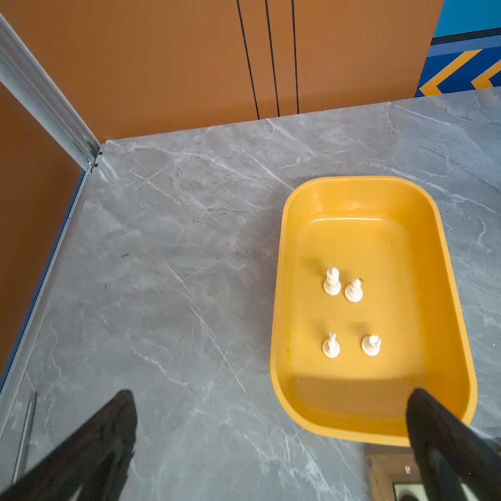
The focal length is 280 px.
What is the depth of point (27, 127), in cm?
44.8
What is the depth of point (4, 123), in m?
0.413
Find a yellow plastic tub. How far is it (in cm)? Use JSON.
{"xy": [361, 225], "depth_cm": 36.6}
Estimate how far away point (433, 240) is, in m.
0.290
